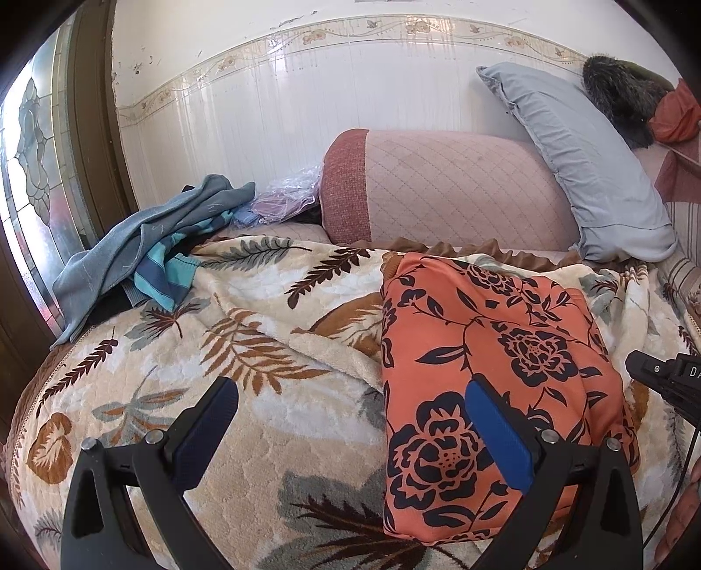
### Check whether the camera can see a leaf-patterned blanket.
Yes

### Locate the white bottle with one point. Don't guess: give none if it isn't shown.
none

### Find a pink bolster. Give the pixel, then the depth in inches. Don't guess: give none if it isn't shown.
(439, 193), 17.7 inches

